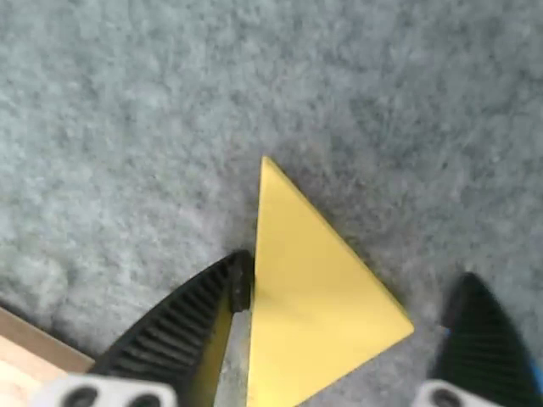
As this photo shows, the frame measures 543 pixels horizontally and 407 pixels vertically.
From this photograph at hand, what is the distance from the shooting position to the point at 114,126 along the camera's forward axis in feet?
0.33

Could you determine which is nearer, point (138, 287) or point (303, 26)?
point (303, 26)

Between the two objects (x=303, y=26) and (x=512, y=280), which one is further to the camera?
(x=512, y=280)

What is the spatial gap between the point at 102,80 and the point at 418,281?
10.3 cm

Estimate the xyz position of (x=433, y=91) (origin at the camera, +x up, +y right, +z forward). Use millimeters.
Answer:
(28, 38, 96)

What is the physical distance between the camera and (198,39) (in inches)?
3.64

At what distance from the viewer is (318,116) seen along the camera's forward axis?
9.8 cm

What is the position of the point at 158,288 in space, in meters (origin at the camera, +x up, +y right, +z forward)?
(-0.026, -0.037, 0.116)

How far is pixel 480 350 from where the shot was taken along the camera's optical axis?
8.5 cm

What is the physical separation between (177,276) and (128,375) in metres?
0.04

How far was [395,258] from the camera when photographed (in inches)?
4.41

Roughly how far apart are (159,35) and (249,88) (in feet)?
0.08

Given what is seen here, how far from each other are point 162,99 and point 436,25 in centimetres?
6.9

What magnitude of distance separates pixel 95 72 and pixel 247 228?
2.19 inches

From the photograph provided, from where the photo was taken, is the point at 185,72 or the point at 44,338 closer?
the point at 185,72

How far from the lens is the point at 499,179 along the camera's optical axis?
104mm

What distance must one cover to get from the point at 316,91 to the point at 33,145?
7.6 centimetres

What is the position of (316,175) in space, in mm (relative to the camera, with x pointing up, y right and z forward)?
(8, 10, 104)

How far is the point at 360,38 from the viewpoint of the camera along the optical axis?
0.302ft

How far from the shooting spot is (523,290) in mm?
115

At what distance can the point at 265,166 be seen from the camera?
10.0cm
